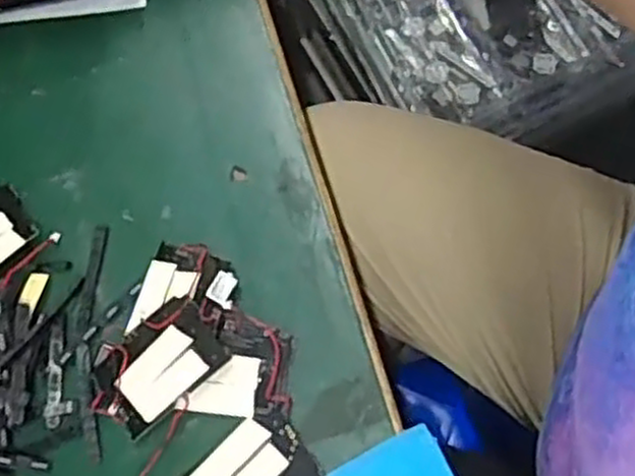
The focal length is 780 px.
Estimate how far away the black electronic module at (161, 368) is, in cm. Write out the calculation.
Edge pixels: (96, 412), (204, 319)
True span ≈ 7.6 cm
Apparent span = √((204 − 96)² + (412 − 319)²) = 143 px
Depth = focal length × true span ÷ apparent span = 780 × 7.6 ÷ 143 = 41.5 cm
